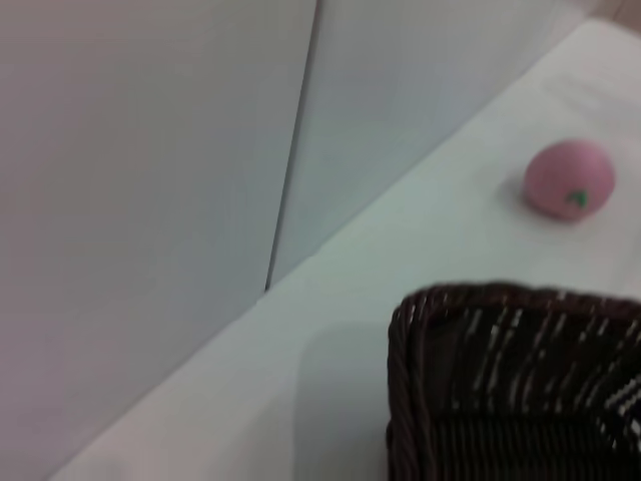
Of the two, point (229,50) and point (76,56), the one nearest the camera is point (76,56).
The z-distance from the camera to point (505,53) is 55 centimetres.
Out of point (512,48) and point (619,419), the one further from the camera is point (512,48).
